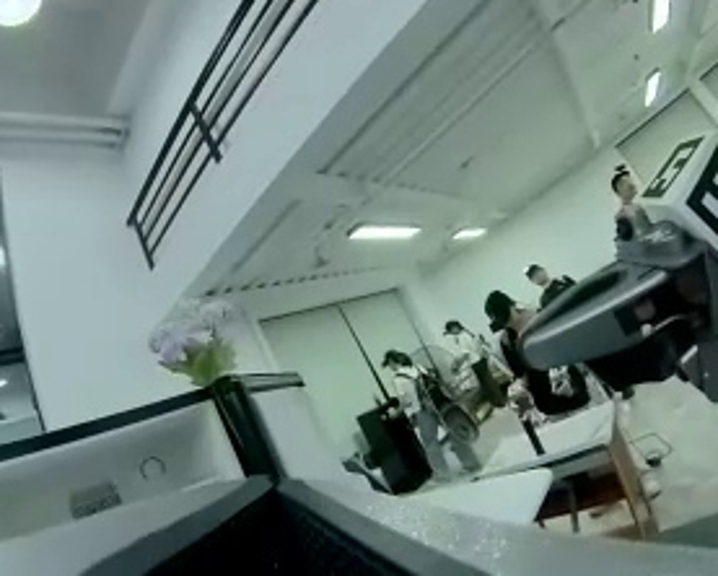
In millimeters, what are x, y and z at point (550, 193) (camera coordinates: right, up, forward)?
(2848, 1375, 5613)

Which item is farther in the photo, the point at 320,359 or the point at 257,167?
the point at 320,359

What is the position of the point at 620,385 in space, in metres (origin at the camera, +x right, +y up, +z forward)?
(0.186, -0.066, 0.257)

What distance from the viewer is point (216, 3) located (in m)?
2.729

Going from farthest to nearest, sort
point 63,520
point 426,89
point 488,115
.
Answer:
point 488,115, point 426,89, point 63,520

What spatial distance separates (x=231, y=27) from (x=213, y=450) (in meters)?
3.039

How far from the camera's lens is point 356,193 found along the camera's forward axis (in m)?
3.372

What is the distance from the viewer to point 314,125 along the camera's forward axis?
7.074 feet

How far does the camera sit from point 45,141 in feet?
10.955

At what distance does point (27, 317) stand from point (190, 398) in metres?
3.249

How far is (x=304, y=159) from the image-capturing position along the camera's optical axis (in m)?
2.382

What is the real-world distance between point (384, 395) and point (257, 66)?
4.169 m

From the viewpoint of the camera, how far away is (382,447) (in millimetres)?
4588

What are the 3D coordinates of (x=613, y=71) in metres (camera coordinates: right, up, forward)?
(2.614, 2.122, 3.444)

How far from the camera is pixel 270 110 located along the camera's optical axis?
235.6cm

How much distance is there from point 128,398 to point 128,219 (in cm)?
192.3

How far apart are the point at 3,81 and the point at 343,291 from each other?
4.808 m

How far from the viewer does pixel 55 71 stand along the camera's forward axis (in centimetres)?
309.8

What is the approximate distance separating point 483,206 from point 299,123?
3.811 metres

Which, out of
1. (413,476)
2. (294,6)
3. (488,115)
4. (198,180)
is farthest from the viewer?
(413,476)

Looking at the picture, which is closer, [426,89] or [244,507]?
[244,507]

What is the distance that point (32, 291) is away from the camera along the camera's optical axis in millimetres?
2707

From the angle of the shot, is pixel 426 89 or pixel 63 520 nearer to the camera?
pixel 63 520
